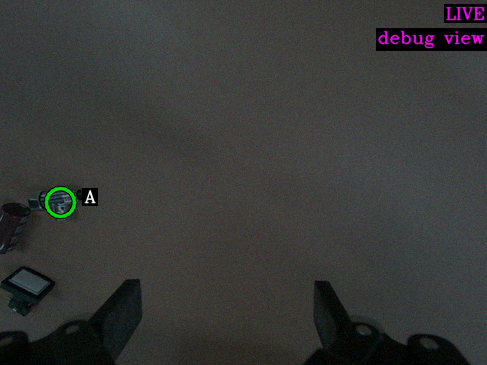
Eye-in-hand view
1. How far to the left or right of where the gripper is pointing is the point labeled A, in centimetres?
21.7 centimeters left
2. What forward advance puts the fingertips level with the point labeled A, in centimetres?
~19.6 centimeters
